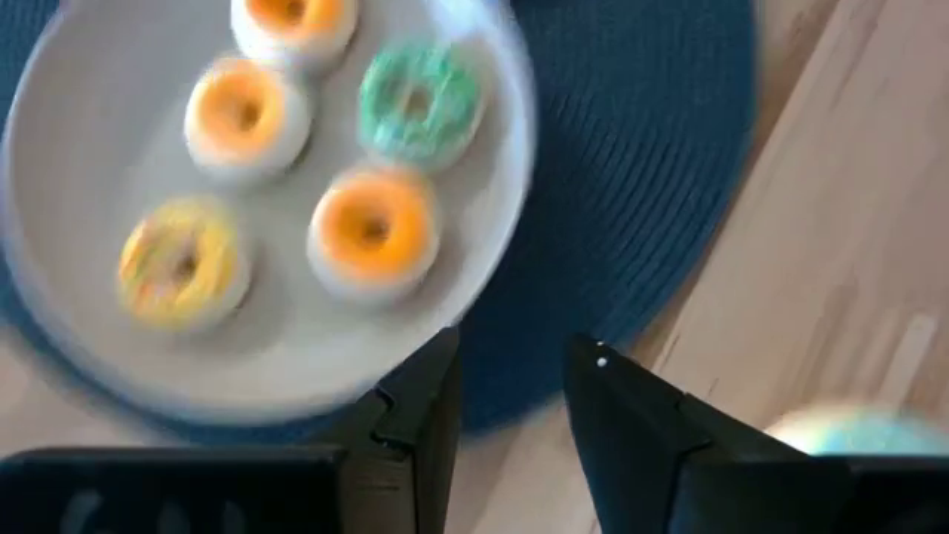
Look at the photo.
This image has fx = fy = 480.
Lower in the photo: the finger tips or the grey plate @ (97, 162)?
In the photo, the finger tips appear lower than the grey plate @ (97, 162).
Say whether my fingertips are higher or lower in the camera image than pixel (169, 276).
In the camera image, the fingertips appear lower than pixel (169, 276).
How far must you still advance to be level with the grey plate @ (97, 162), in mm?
Around 104 millimeters to go.
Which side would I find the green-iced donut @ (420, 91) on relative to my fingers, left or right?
Left, as far as I can tell.
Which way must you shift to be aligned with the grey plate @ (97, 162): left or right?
Hmm, left.
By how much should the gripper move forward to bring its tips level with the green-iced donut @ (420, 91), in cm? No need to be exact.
10 centimeters from the fingertips.
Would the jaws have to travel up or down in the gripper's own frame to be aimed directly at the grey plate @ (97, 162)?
Move the gripper up.
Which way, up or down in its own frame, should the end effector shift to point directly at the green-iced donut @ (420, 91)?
Shift up.
